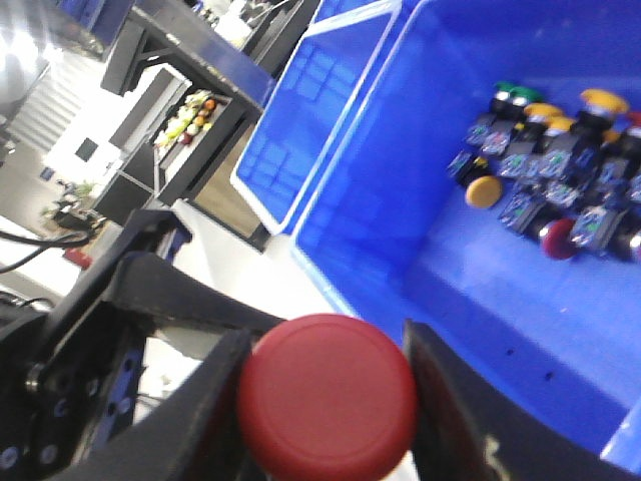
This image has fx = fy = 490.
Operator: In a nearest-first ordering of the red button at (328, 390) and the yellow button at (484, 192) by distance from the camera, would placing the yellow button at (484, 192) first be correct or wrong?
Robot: wrong
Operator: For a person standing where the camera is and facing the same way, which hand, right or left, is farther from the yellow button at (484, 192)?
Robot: left
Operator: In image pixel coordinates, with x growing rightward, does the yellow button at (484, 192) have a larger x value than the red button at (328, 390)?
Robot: yes
